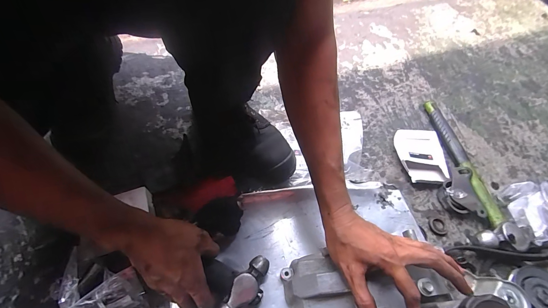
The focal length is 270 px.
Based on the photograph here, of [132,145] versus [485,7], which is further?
[485,7]

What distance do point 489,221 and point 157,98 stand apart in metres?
0.75

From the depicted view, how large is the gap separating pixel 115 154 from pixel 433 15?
1.06 meters

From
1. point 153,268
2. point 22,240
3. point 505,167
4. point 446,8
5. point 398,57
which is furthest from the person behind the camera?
point 446,8

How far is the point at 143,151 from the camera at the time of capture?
0.56 metres

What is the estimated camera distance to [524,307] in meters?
0.32

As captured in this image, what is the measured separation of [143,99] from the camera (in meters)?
0.64

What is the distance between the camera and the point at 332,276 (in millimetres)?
361

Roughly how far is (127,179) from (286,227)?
31.4cm

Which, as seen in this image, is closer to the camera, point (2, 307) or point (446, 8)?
point (2, 307)

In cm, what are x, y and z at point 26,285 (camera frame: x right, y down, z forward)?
(-37.9, 20.1, 41.1)

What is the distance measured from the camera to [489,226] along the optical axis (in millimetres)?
520

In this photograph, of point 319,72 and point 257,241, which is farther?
point 257,241

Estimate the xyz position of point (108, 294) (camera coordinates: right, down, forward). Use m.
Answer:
(-0.219, 0.186, 0.356)

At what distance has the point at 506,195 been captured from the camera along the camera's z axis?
1.828 ft

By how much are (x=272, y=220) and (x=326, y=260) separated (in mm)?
113

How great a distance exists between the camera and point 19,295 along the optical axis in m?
0.40

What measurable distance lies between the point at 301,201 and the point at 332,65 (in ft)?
0.77

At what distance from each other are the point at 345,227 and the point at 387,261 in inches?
2.44

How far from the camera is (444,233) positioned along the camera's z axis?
20.06 inches

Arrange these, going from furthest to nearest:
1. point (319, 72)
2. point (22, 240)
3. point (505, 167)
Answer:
point (505, 167), point (22, 240), point (319, 72)

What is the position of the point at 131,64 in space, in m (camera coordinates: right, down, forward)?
(-0.375, -0.235, 0.708)

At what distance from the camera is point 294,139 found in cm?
60.8
